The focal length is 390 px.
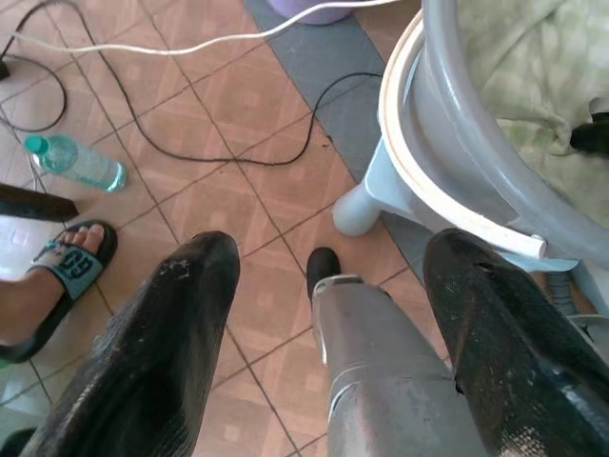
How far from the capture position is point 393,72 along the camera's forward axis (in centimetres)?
30.5

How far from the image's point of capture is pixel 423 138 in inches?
11.22

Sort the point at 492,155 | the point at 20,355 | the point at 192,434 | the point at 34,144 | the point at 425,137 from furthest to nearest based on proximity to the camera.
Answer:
the point at 20,355, the point at 34,144, the point at 425,137, the point at 492,155, the point at 192,434

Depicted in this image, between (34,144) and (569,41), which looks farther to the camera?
(34,144)

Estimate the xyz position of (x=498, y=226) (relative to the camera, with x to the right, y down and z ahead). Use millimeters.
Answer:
(112, -1, 225)

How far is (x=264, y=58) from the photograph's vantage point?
787 mm

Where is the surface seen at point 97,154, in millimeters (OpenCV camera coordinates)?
(-370, -131, 678)

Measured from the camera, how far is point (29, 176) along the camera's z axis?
78.2 centimetres

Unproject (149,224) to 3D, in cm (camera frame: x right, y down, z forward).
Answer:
(-31.1, -0.9, 76.1)

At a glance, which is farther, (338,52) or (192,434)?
(338,52)

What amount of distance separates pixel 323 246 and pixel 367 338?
495 millimetres

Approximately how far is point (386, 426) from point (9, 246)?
880 mm

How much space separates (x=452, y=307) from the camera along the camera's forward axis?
8.4 centimetres

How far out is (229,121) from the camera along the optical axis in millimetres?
775

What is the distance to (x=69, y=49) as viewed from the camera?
0.806m

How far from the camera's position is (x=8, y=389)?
750mm

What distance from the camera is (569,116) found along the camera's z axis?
33.5 cm

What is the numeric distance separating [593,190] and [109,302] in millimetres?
779

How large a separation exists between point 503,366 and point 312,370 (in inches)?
28.09

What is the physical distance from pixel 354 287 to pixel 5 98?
0.862 metres

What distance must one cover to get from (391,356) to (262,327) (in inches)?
21.45

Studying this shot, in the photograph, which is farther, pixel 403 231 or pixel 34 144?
pixel 403 231

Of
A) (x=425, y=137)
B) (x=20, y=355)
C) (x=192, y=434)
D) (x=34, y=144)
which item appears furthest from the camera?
(x=20, y=355)
